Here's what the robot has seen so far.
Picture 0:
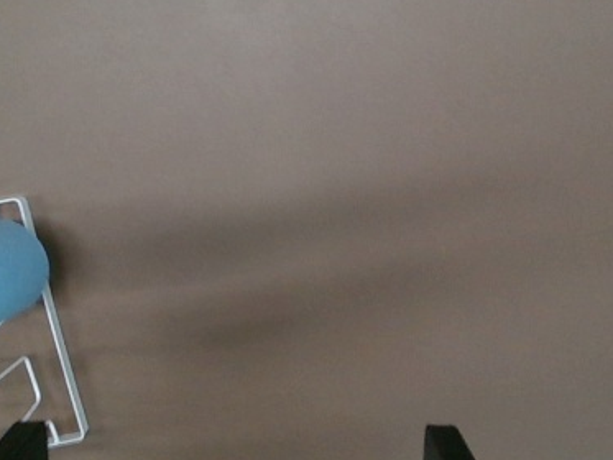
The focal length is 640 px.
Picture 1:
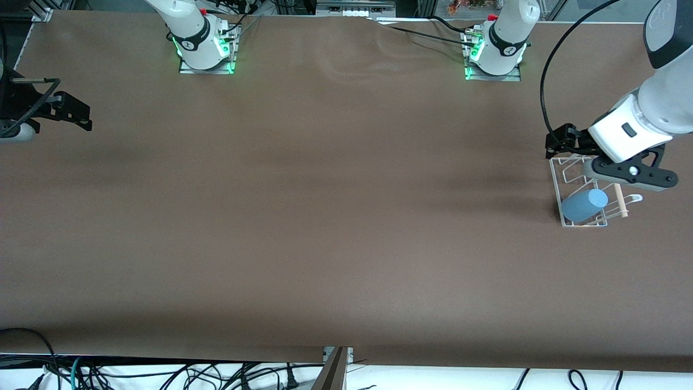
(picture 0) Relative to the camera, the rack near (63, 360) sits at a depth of 56.9 cm.
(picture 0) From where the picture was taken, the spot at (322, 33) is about 51.8 cm away.
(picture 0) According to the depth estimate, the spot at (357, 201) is 55.1 cm from the camera.
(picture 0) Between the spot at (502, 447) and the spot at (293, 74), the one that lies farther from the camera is the spot at (502, 447).
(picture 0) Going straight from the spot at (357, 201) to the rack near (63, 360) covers 29.9 cm.
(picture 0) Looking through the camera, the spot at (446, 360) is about 58.7 cm away.
